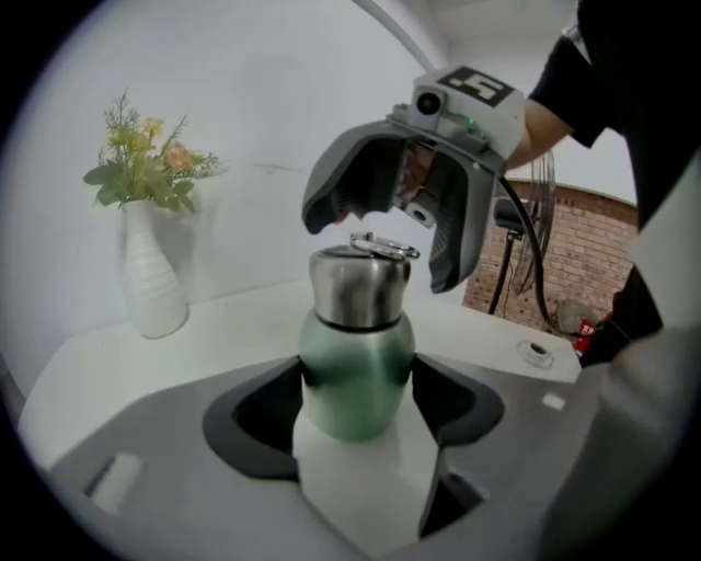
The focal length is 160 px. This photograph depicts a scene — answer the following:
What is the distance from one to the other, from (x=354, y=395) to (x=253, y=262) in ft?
1.206

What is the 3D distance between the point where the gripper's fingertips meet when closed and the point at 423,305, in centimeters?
27.9

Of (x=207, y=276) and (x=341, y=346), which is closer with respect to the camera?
(x=341, y=346)

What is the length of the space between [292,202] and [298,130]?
0.190 metres

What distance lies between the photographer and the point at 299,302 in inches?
12.73

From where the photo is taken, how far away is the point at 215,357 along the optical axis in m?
0.167

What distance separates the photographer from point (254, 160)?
28.5 cm

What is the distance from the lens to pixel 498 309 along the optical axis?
1190 millimetres

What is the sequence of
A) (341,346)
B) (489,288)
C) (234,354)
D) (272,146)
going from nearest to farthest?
1. (341,346)
2. (234,354)
3. (272,146)
4. (489,288)

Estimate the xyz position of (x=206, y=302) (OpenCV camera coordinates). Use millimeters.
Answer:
(-313, 50, 286)

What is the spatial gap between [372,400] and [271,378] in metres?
0.064

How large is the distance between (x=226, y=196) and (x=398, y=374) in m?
0.413

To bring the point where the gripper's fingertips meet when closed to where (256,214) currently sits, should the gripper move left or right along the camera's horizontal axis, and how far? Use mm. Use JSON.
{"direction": "left", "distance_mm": 222}

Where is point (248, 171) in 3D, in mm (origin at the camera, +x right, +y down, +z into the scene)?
(-225, -234, 285)

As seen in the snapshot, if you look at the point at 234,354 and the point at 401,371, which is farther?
the point at 234,354

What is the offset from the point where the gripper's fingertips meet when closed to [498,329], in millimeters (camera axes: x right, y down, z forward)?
(278, 44, 143)

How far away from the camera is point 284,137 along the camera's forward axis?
30.6 cm

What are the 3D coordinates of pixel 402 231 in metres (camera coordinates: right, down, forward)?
(0.226, -0.216, 0.710)

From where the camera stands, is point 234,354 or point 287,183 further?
point 287,183

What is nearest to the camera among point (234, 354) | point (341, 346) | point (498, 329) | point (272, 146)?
point (341, 346)

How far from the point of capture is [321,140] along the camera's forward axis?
0.369 m

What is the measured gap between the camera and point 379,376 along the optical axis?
0.288 ft

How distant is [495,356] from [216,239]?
55.0 centimetres

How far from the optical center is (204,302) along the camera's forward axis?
11.25 inches

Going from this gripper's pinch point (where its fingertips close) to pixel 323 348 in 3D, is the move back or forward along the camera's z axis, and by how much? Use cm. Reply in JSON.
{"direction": "back", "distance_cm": 2.0}

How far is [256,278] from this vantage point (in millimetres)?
367

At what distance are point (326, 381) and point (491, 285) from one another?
5.833ft
